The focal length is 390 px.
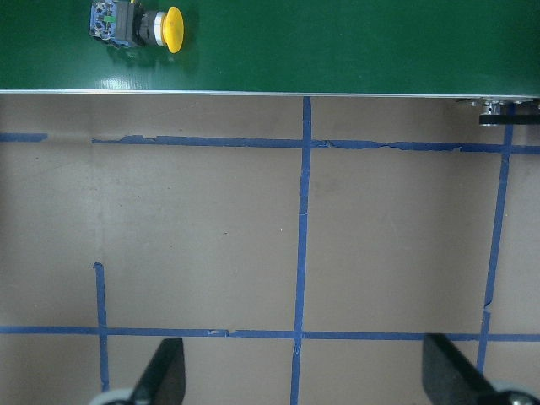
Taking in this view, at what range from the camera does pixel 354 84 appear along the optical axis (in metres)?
0.38

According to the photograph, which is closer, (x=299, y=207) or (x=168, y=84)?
(x=168, y=84)

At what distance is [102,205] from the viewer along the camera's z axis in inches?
18.36

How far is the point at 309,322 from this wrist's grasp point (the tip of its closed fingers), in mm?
349

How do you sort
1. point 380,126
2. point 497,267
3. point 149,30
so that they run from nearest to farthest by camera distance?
point 149,30, point 380,126, point 497,267

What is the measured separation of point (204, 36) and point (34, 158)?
0.25 meters

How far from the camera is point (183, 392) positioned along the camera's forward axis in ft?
0.48

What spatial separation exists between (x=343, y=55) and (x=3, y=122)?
388 millimetres

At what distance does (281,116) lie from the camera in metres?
0.45

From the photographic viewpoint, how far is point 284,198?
0.47 m

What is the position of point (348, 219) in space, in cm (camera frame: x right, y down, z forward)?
(9.3, 2.1, 47.4)

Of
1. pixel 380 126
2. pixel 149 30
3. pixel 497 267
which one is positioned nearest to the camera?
pixel 149 30

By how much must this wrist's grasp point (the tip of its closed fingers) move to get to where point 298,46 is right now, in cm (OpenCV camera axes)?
(1.3, -20.6, 21.4)

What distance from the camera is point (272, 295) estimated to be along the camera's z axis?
488 mm

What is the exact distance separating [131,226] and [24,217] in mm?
128

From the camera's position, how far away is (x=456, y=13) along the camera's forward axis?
1.222ft

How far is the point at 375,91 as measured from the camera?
0.38 meters

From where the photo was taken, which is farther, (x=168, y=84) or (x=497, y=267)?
(x=497, y=267)

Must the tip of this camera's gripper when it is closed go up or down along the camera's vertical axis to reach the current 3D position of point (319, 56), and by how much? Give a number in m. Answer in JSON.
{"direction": "up", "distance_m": 0.198}

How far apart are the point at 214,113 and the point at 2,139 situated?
249 mm

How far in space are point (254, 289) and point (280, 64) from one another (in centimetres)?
26.6

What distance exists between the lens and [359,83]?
1.245 ft

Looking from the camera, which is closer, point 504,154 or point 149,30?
point 149,30

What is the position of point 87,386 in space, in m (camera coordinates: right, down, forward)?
(-0.238, 0.237, 0.504)

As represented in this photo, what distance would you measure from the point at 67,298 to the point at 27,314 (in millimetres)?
57

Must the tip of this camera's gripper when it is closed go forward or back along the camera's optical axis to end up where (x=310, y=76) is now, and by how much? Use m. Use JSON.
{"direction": "forward", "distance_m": 0.218}

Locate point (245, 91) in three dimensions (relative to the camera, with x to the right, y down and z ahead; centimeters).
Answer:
(-2.5, -10.7, 37.9)
